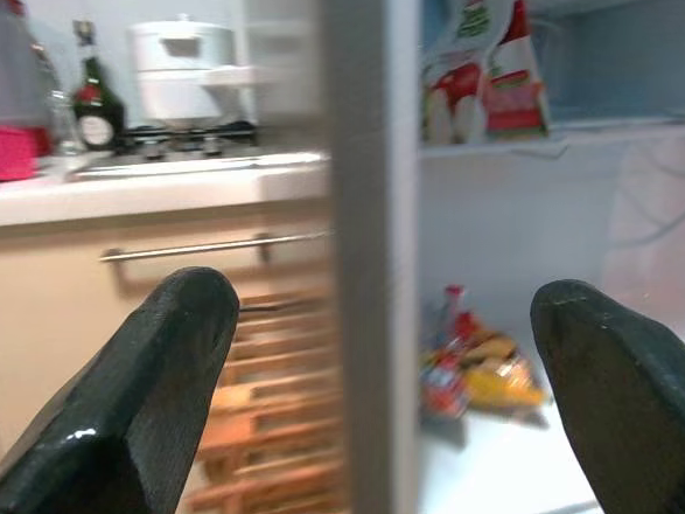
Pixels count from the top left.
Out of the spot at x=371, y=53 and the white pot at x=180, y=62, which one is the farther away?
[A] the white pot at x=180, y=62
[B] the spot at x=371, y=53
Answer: A
